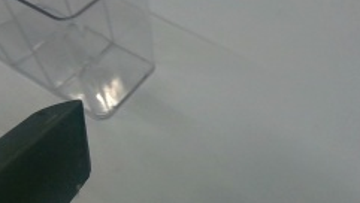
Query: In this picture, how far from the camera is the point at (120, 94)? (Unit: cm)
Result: Depth: 22.1cm.
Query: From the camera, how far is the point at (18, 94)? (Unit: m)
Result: The depth is 0.231m.
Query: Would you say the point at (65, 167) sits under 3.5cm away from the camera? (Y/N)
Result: N
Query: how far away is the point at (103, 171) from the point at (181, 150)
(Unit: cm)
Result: They're about 4.7cm apart.
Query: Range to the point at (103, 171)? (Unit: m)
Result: Estimated at 0.199m.
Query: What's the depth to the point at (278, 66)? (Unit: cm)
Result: I'd say 24.1cm.
